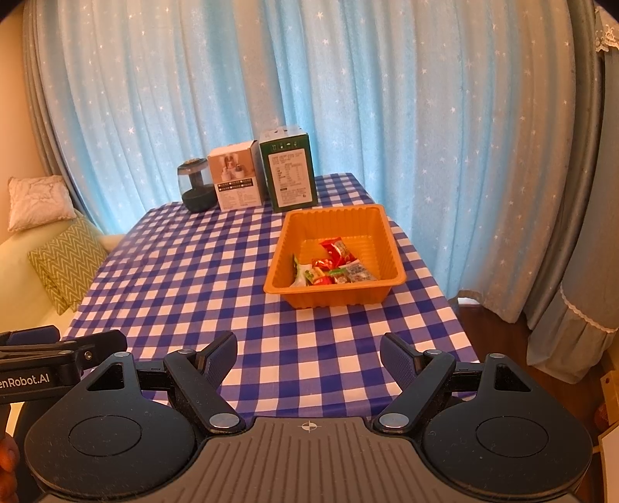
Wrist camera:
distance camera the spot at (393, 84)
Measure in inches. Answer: Approx. 31.9in
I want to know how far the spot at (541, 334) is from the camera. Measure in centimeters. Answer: Approx. 99.4cm
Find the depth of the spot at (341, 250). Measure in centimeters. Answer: Approx. 55.5cm
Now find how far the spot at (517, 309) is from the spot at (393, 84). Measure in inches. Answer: Approx. 45.8in
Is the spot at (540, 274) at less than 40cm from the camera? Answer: No
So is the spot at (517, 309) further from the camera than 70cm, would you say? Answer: Yes
